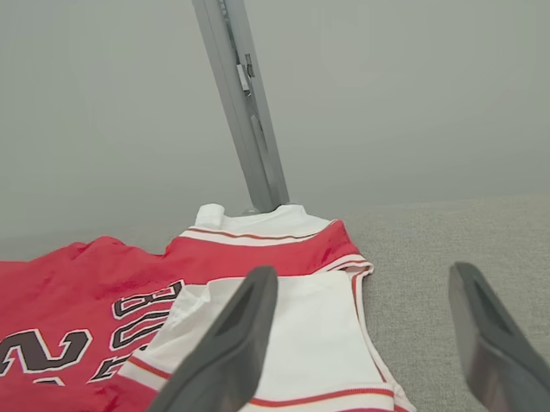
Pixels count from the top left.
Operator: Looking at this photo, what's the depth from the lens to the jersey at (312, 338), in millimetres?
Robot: 266 mm.
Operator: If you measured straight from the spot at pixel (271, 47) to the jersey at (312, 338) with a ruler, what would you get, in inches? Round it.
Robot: 21 in.
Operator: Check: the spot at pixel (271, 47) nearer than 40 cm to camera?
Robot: No.
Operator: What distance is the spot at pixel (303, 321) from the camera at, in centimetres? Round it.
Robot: 28 cm.
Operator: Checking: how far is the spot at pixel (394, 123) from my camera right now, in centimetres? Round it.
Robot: 69 cm.
